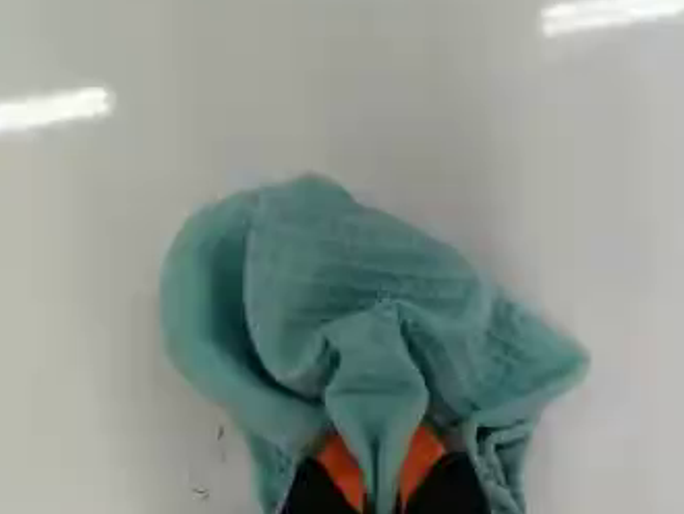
Q1. How far from the camera would you say the green towel seen at (316, 284) is?
A1. approx. 7.0 inches

Q2. At what distance from the camera does point (633, 237) appear?
A2. approx. 8.0 inches

Q3. Work out how far point (23, 65) is from the camera's viewpoint.
A3. approx. 8.8 inches

Q4. Range to point (529, 59)?
A4. approx. 8.3 inches

Q5. Of the two, point (289, 382) and point (492, 110), which one is farther back?
A5. point (492, 110)

